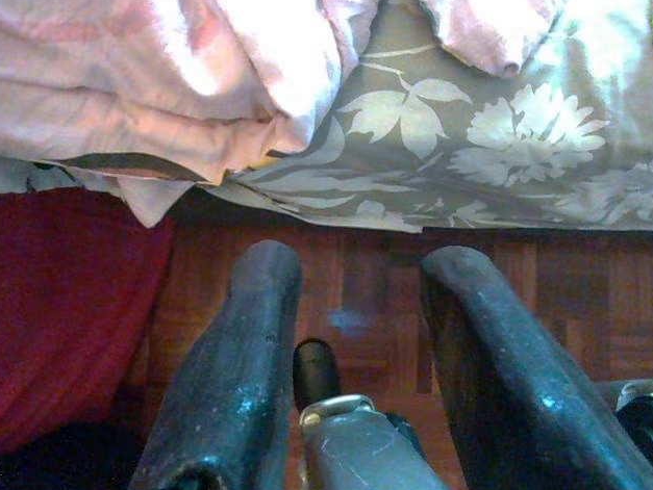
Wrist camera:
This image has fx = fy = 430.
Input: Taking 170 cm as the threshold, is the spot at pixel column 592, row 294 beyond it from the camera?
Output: no
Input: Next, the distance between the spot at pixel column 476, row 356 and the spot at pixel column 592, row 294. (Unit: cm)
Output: 74.8 cm
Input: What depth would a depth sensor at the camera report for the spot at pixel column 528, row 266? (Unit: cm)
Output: 68.4 cm
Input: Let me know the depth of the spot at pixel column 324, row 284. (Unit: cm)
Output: 66.0 cm
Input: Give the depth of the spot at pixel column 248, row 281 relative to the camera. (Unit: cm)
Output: 7.7 cm
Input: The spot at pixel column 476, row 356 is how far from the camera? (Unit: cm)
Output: 6.6 cm
